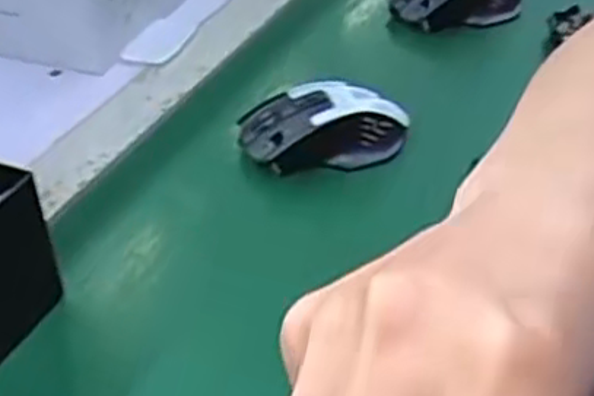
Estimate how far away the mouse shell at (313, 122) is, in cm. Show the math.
Edge pixels: (238, 130), (411, 122)
Real size ≈ 11.7 cm
Size in pixels = √((411 - 238)² + (130 - 122)²) = 173 px
Focal length ≈ 920 px
Distance = focal length × real size / size in pixels = 920 × 11.7 / 173 = 62.2 cm
